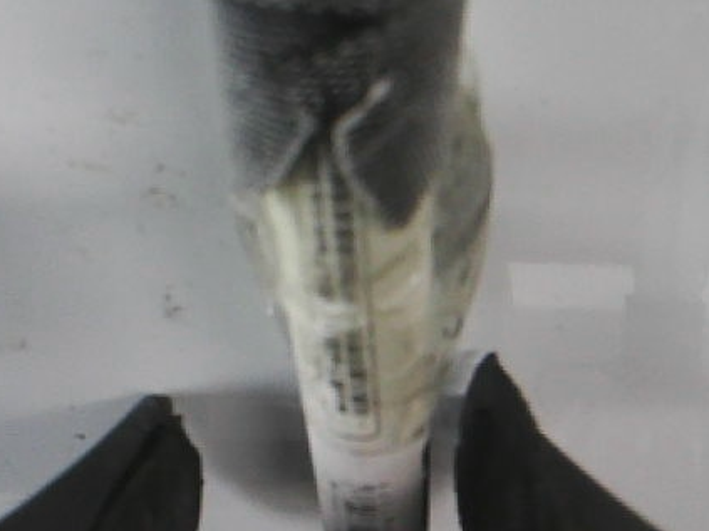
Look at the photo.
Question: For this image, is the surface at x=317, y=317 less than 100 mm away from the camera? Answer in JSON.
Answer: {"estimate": true}

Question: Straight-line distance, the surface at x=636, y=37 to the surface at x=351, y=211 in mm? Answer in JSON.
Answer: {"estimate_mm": 43}

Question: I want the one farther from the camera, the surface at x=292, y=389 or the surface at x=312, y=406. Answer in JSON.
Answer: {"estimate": "surface at x=292, y=389"}

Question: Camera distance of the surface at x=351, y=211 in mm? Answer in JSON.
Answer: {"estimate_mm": 72}

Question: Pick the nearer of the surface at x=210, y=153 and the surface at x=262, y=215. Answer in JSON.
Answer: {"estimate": "surface at x=262, y=215"}

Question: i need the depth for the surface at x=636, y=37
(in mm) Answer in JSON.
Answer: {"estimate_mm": 92}

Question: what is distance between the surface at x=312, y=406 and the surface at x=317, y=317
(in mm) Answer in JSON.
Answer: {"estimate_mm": 15}

